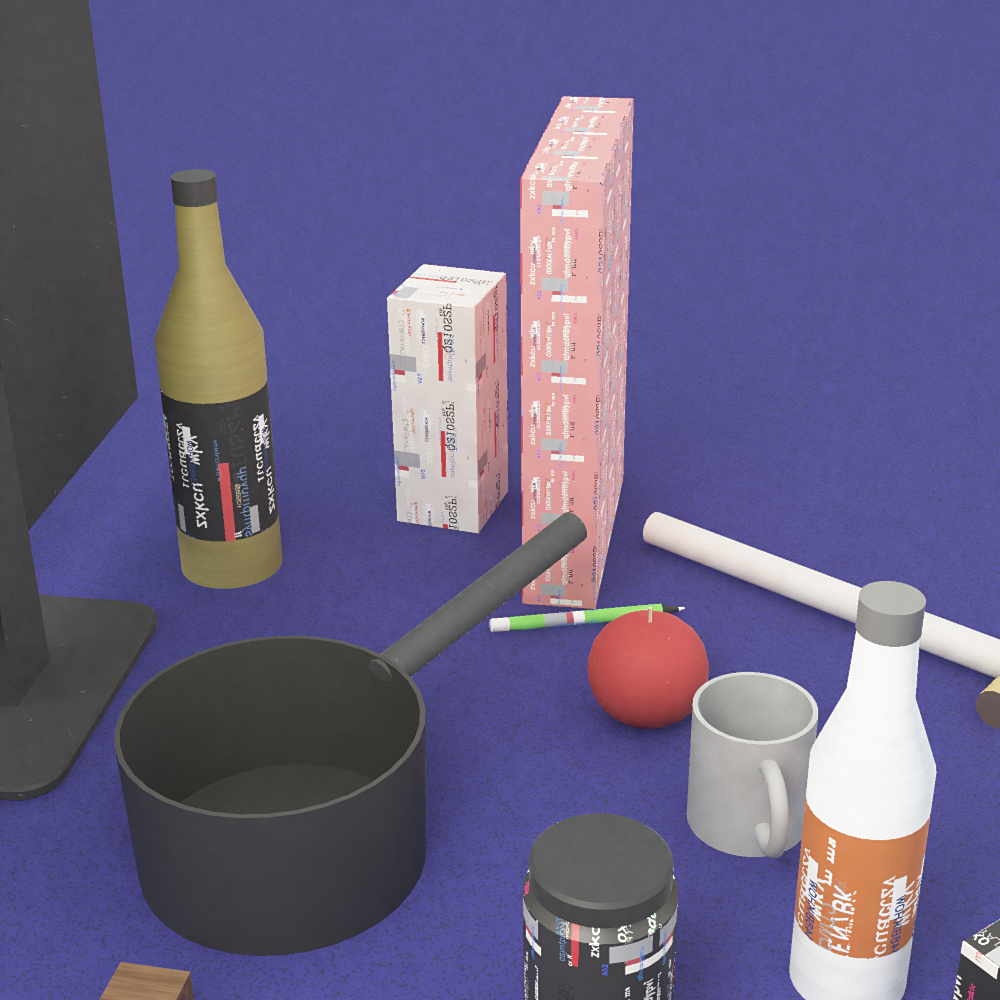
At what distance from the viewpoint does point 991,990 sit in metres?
0.772

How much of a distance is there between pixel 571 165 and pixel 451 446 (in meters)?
0.272

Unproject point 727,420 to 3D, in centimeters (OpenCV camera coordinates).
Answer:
(20.2, -7.1, 145.7)

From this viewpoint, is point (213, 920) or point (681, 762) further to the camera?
point (681, 762)

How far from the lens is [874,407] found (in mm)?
1478

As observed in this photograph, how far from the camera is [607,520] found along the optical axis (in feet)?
4.042

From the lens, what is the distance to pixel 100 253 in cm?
122.7

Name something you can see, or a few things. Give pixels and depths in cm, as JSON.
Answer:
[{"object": "mug", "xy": [749, 772], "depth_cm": 91.4}, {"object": "bottle", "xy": [866, 814], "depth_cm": 77.2}]

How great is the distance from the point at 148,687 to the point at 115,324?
16.57 inches

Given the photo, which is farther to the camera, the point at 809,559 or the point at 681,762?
the point at 809,559

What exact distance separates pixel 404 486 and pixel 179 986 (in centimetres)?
54.3

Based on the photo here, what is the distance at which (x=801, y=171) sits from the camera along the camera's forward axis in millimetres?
2117

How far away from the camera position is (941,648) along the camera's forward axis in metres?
1.106

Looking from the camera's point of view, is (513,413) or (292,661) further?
(513,413)

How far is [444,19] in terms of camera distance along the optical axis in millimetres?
2960

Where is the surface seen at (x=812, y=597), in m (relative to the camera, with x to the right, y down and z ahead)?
(0.222, 0.069, 1.164)

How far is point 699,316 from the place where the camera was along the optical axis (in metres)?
1.677

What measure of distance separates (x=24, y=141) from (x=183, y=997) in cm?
57.9
